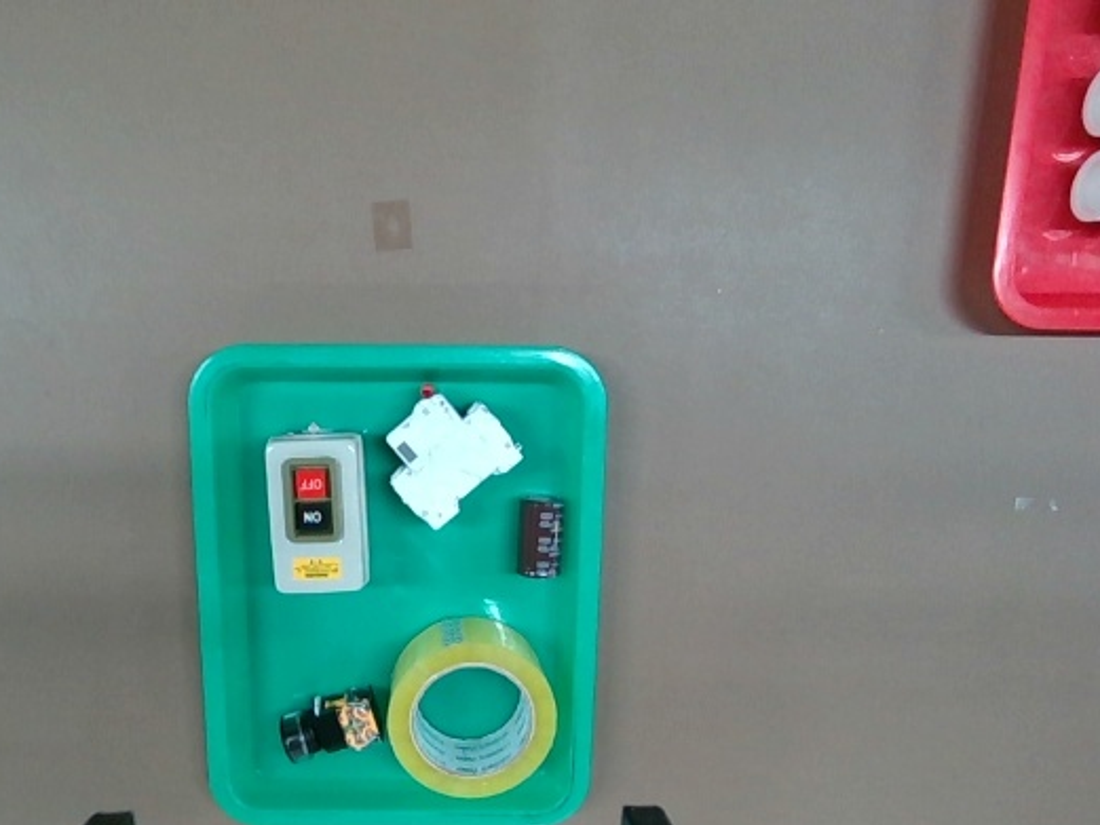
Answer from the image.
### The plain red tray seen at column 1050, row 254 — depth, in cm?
About 50.9 cm.

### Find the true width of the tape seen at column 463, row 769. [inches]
Somewhere near 4.2 in.

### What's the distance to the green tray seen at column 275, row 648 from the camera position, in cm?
About 57.3 cm from the camera.

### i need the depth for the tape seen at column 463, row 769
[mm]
That's 548 mm.

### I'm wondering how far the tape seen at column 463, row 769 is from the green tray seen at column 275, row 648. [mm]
My estimate is 154 mm.

